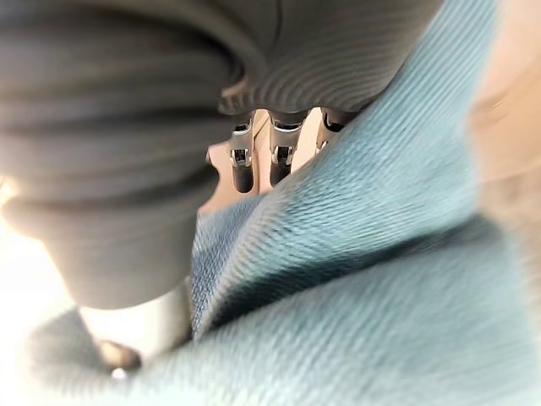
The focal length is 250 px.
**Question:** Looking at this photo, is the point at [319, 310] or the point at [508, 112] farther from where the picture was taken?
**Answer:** point at [508, 112]

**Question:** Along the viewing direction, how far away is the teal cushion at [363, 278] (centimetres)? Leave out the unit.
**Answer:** 7.9

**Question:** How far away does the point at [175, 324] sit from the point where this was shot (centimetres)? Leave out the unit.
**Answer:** 6.9

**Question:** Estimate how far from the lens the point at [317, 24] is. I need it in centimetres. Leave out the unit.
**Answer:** 5.5

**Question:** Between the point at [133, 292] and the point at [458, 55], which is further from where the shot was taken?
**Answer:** point at [458, 55]

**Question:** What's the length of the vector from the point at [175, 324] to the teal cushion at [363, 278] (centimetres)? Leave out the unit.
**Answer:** 5.7

